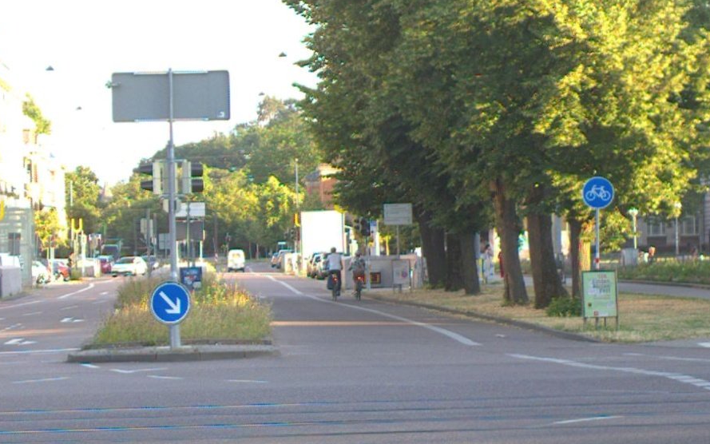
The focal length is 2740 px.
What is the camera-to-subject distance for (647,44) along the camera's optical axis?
59.6 meters

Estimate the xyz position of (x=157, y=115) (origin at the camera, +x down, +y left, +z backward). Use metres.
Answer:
(-1.78, 3.33, -46.23)

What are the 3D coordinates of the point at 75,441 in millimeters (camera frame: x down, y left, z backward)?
(1804, 2315, -22574)

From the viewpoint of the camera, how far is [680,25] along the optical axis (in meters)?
59.5

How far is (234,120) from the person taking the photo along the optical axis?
4620cm

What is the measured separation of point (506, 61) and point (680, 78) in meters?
3.85

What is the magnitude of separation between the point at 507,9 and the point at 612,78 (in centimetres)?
354

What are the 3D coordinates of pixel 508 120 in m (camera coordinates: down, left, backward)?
(-2.17, -3.31, -59.50)

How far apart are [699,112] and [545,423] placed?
1478 inches

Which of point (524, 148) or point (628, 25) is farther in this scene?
point (524, 148)

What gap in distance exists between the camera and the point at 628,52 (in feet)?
186

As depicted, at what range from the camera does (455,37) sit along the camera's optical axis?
59780mm

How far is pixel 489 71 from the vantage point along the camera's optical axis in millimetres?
63299

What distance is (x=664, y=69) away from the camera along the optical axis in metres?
56.9

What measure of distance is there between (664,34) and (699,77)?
1.49 metres

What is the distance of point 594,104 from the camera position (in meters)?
57.8

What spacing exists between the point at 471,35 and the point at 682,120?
16.5 ft

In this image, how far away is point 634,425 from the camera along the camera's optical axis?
904 inches

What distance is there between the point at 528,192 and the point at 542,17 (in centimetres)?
1599
